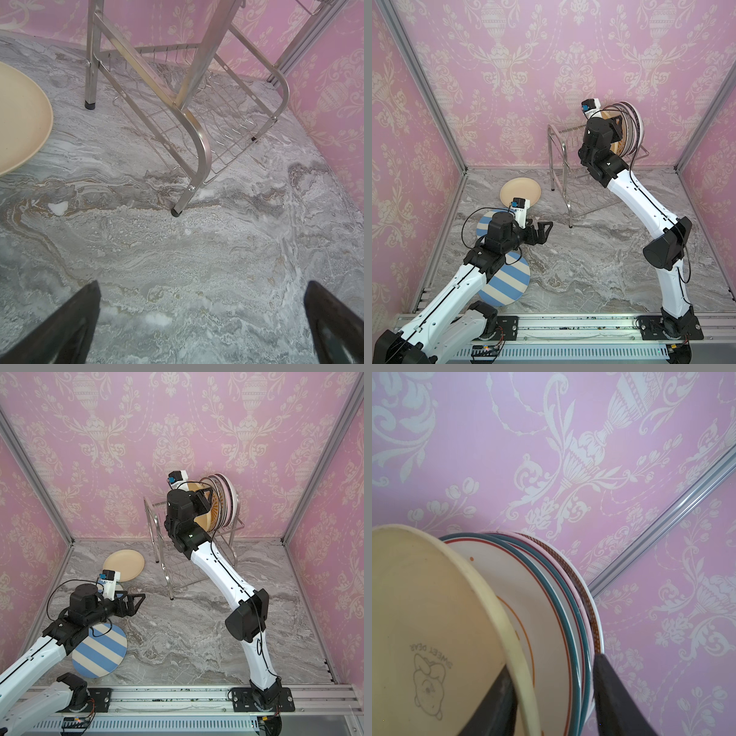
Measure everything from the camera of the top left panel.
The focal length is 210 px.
Which side of the fingers is the dish rack near (203, 144) on, and how far over, in millimetres?
4 mm to the right
In the end effector frame, what up/down move lines me up with the dish rack near (203, 144), in millimetres?
8 mm up
Along the gripper's forward direction, how far do the fingertips have left to the dish rack near (203, 144), in millimetres?
163 mm
